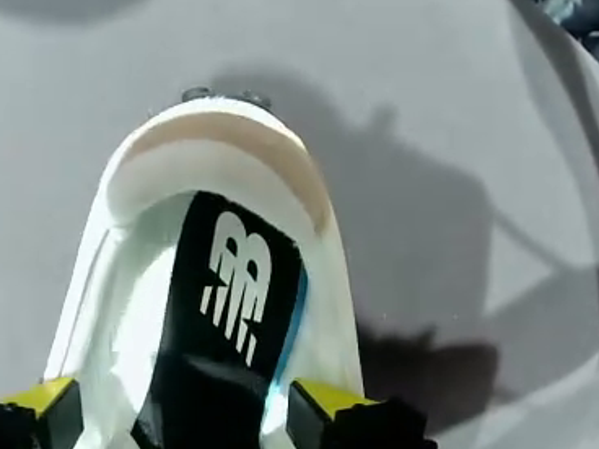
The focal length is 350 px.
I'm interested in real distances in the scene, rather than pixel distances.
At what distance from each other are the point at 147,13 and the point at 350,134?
142 mm

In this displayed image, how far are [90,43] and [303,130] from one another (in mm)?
140

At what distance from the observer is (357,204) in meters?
0.195

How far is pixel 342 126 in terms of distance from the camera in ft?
0.634

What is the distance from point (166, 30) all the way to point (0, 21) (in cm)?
13.3

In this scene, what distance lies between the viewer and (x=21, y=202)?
15.4 centimetres

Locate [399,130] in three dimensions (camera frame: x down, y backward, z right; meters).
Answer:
(-0.057, -0.201, 0.064)

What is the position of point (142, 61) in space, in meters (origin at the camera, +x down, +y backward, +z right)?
(-0.098, -0.169, -0.084)

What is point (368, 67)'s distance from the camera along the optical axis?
197 mm

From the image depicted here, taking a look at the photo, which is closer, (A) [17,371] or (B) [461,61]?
(A) [17,371]

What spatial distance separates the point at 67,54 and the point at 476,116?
0.271 meters

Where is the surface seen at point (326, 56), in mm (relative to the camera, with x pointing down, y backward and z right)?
(-101, -192, 22)

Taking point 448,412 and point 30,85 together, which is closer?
point 30,85

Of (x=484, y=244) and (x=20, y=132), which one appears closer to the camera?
(x=20, y=132)

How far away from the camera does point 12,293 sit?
0.152m

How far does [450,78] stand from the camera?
211 mm

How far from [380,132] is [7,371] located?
0.931ft

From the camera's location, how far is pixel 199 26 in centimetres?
17.6

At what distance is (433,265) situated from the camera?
20.7 centimetres

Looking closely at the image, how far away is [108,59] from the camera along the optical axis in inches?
6.49

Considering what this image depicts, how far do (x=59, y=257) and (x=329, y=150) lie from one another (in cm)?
16.6
